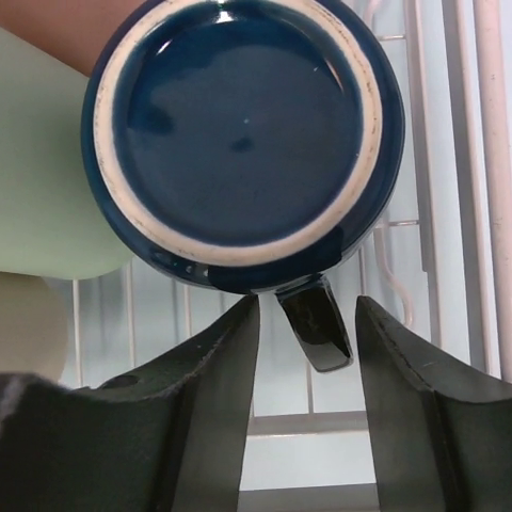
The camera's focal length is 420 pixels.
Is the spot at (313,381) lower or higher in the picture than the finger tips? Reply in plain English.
The spot at (313,381) is lower in the picture.
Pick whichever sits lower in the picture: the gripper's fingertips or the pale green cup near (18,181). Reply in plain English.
The gripper's fingertips are lower in the picture.
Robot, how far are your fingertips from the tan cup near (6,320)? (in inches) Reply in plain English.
Straight-line range from the fingertips to the tan cup near (6,320): 4.5 in.
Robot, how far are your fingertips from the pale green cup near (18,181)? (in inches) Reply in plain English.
Straight-line range from the fingertips to the pale green cup near (18,181): 3.7 in.
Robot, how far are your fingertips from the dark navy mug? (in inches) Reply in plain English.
Straight-line range from the fingertips to the dark navy mug: 2.5 in.
